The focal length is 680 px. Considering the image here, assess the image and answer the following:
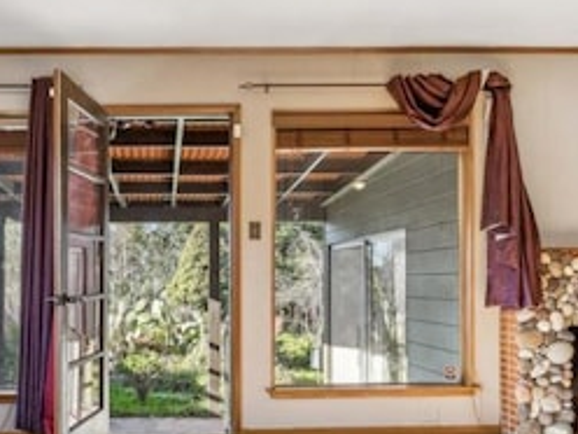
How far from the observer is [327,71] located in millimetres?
4489

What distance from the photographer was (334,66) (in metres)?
4.50

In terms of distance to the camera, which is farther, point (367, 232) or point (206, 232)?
point (206, 232)

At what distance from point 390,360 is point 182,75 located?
2311 mm

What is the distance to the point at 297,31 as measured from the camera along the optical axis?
13.6 feet

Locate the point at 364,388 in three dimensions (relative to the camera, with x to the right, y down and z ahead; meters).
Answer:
(0.46, 1.10, 4.38)

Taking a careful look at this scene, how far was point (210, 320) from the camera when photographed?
20.9 ft

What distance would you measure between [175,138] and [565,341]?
118 inches

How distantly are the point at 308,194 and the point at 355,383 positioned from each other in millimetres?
1279

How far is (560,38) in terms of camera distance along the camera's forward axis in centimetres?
452

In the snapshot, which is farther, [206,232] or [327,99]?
[206,232]

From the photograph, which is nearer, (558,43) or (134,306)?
(558,43)

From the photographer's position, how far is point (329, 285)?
5.06 meters

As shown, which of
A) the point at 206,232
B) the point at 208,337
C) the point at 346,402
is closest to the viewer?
the point at 346,402

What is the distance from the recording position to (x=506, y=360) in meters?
4.48

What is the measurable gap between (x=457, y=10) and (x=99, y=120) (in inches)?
83.0

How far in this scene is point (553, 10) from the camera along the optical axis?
408 cm

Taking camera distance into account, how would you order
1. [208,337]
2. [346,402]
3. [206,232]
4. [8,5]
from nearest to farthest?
[8,5] < [346,402] < [208,337] < [206,232]

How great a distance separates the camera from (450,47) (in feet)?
15.1

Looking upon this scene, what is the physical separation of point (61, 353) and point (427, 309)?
100 inches

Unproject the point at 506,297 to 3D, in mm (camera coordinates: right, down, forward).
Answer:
(1278, 509, 4359)

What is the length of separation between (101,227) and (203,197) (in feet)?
11.1

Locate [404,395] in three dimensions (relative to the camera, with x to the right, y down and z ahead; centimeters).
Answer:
(70, 115, 441)
